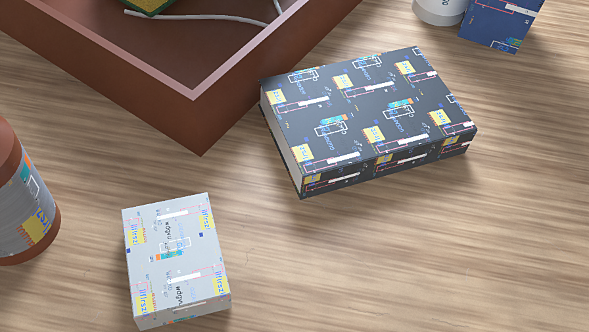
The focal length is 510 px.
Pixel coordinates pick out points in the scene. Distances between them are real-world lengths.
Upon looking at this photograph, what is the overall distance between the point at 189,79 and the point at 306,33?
12.9cm

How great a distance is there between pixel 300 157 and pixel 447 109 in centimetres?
15.1

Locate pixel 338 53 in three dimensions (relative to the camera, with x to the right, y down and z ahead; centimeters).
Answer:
(4.8, -12.4, 56.1)

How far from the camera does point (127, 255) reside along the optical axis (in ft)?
1.225

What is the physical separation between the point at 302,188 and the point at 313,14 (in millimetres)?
194

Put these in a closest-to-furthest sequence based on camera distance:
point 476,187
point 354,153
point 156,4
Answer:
point 354,153 → point 476,187 → point 156,4

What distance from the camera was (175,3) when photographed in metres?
0.585

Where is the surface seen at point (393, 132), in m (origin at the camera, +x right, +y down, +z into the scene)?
(0.088, -0.030, 0.452)

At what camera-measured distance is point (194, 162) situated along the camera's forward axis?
46.1cm

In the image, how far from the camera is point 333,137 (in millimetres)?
444

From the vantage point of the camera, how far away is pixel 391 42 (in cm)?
57.8

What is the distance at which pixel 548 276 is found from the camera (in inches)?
16.53

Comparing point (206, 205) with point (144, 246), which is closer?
point (144, 246)

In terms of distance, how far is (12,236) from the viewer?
0.366 m

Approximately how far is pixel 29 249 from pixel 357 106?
0.296m

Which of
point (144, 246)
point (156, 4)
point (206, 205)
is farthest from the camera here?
point (156, 4)

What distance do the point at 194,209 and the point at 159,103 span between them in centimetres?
10.5

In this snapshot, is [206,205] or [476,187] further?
[476,187]

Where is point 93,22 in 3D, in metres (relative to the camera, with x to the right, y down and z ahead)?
(-0.220, -0.157, 0.557)

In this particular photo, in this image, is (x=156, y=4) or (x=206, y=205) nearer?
(x=206, y=205)

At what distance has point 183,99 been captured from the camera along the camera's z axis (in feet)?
1.350

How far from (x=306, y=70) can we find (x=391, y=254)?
0.191 m

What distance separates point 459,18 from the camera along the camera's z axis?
0.599 meters
